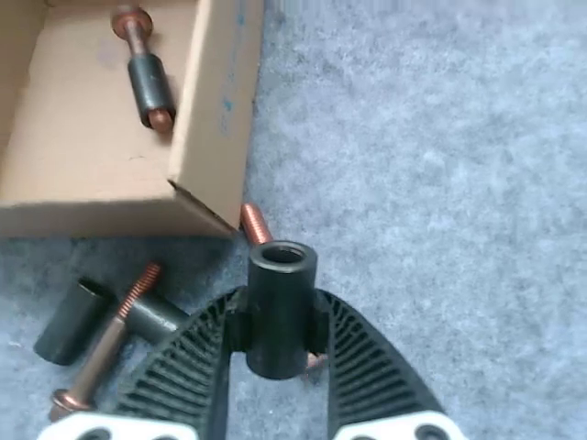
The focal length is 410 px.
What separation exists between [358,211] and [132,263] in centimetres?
11.0

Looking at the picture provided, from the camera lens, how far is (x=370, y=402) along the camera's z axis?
0.265 ft

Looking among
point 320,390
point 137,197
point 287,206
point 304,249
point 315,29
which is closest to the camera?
point 304,249

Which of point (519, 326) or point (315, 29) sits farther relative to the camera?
point (315, 29)

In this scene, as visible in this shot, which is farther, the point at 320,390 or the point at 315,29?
the point at 315,29

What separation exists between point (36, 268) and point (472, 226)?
20.9 cm

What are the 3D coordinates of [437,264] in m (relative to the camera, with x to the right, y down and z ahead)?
(0.053, 0.018, 0.165)

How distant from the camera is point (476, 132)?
177 millimetres

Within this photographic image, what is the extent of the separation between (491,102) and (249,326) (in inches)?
5.54

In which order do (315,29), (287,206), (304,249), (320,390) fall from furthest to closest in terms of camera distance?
(315,29), (287,206), (320,390), (304,249)

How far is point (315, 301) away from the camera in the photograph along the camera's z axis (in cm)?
11.8

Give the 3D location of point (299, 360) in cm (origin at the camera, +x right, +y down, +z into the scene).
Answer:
(-0.1, 3.9, 11.6)

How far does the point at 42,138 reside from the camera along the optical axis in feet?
0.753

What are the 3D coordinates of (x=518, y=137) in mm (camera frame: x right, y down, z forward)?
(89, -34, 172)

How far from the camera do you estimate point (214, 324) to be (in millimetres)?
105

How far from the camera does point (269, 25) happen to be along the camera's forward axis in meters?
0.217

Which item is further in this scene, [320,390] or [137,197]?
[320,390]

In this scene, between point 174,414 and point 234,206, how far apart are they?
0.106 metres

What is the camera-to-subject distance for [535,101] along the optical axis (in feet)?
0.573

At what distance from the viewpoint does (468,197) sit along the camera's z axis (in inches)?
6.69

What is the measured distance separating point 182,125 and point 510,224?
12.9cm

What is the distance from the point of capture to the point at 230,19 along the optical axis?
17.3 centimetres

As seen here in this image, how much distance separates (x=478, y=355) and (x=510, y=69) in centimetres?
12.2
